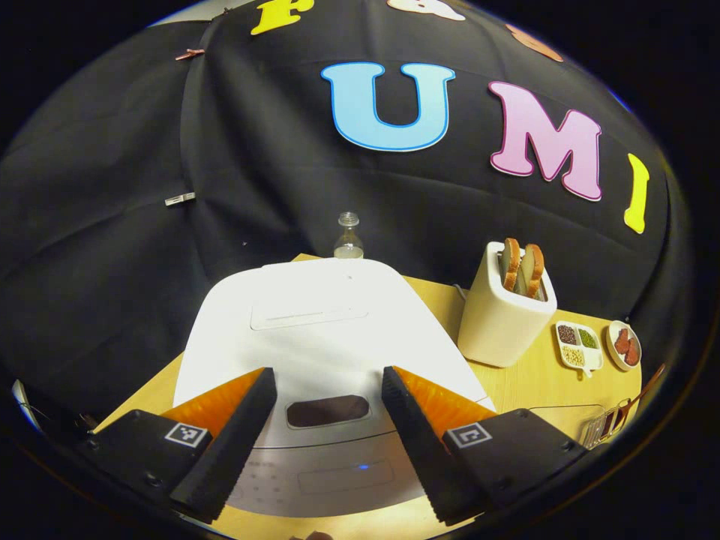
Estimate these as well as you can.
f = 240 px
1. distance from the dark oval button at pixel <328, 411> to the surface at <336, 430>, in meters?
0.017 meters
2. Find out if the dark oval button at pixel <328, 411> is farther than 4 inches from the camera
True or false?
True
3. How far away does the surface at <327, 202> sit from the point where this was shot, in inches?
23.9 inches
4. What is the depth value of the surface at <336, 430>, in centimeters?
12.4 centimeters
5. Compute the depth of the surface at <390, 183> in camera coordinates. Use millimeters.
544 millimeters
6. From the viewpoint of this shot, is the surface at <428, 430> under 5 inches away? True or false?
True
